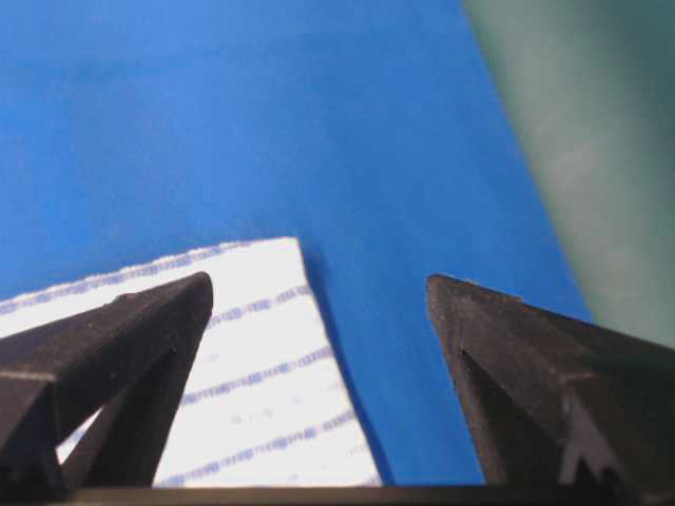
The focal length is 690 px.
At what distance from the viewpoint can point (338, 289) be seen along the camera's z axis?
29.6 cm

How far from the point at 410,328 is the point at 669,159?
14.7cm

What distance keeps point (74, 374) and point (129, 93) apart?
251 mm

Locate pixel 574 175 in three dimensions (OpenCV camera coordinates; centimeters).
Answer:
(11.5, -4.2, 32.8)

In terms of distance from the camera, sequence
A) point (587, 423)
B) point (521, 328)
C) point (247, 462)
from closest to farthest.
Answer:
point (587, 423) → point (521, 328) → point (247, 462)

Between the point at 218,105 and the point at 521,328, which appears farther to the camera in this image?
the point at 218,105

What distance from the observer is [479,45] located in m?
0.37

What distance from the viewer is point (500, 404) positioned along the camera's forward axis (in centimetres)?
12.7

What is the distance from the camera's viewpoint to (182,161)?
0.999ft

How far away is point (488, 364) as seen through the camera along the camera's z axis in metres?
0.12

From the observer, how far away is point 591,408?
79 mm

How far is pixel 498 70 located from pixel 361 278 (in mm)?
143

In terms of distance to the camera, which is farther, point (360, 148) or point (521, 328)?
point (360, 148)

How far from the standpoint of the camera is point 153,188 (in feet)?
0.97

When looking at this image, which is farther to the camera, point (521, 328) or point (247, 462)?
point (247, 462)

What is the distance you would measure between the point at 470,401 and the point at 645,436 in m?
0.06

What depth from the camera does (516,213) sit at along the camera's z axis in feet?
1.07

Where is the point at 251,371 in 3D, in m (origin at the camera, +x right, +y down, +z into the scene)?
(-0.032, 0.043, 0.273)

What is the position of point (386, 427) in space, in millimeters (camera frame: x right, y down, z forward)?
(22, 67, 277)

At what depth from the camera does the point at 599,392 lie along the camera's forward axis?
0.270ft

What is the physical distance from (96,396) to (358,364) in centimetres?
19.7

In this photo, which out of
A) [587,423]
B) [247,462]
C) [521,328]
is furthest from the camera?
[247,462]

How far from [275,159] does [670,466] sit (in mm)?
261
